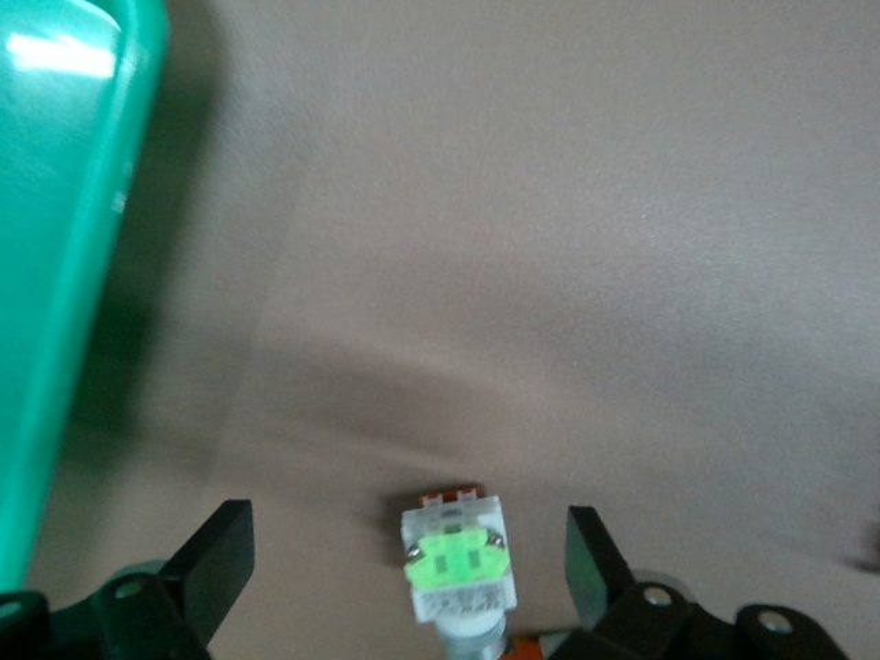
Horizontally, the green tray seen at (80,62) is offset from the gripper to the left.
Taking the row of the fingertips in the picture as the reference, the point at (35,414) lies above it.
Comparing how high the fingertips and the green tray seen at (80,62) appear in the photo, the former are lower.
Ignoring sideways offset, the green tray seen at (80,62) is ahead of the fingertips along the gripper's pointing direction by 0.6 inches.
